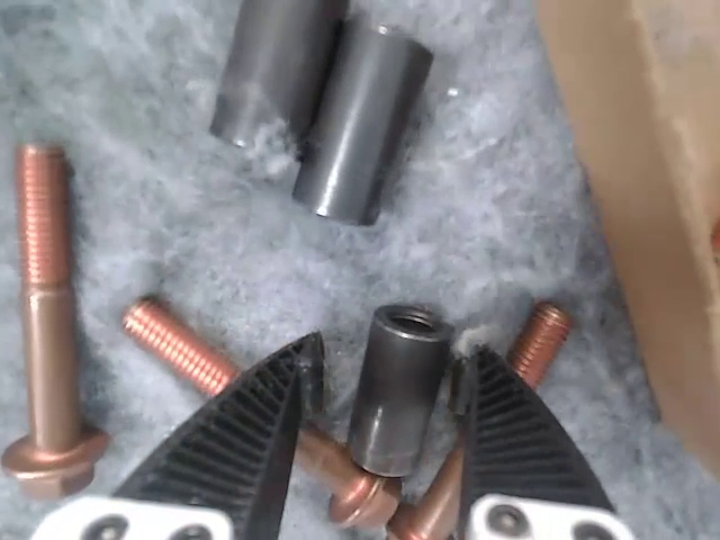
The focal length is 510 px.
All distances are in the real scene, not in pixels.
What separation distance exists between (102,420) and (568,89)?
134 millimetres

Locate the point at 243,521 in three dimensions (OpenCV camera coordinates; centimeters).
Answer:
(-1.9, 3.8, 7.7)

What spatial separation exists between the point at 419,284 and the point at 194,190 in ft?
0.188

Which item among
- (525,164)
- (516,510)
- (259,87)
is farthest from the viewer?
(525,164)

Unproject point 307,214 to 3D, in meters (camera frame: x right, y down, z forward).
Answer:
(-0.015, -0.013, 0.119)

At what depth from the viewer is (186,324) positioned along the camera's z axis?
124mm

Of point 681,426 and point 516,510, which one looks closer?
point 516,510

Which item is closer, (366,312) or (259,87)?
(259,87)

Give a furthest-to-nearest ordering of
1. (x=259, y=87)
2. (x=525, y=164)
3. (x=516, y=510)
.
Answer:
(x=525, y=164) → (x=259, y=87) → (x=516, y=510)

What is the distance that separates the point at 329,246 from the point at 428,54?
1.87 inches

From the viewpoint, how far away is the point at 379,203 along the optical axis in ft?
0.356

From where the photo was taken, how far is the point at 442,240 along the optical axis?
122mm

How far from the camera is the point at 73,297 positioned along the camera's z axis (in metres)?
0.118

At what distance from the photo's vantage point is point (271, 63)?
3.81 inches

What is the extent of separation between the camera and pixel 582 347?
0.129 m

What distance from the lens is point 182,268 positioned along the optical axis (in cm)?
12.1

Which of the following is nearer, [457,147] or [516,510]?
[516,510]

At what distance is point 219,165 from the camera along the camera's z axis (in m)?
0.116

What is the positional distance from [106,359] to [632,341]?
131 mm

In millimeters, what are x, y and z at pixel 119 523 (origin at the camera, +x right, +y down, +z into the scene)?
(-36, 36, 72)

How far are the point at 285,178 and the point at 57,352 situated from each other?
65 millimetres

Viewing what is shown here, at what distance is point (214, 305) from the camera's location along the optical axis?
0.123 m

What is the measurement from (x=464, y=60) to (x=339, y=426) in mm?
93
